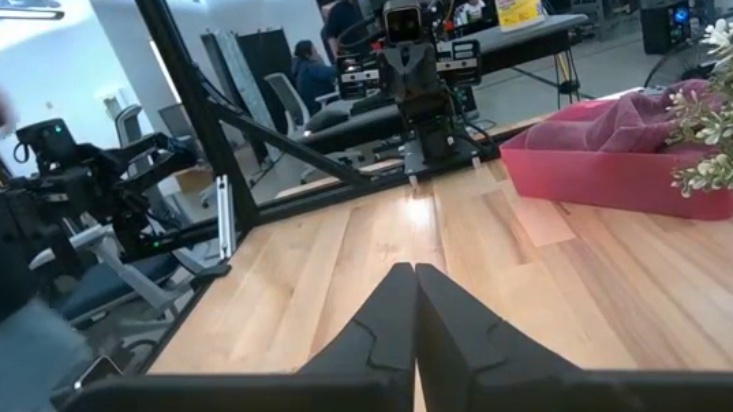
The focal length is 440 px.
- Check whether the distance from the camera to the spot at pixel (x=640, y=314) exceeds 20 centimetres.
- yes
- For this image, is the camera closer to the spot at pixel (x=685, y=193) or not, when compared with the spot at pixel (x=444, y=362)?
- no
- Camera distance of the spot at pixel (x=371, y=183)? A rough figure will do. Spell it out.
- seventy-seven centimetres
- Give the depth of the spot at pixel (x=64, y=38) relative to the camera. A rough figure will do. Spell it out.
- four hundred fifty-eight centimetres
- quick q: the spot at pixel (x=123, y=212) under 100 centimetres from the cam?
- yes
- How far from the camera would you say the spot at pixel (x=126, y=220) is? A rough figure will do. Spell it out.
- eighty-four centimetres
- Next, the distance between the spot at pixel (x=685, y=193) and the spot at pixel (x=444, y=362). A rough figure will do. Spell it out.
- twenty-nine centimetres
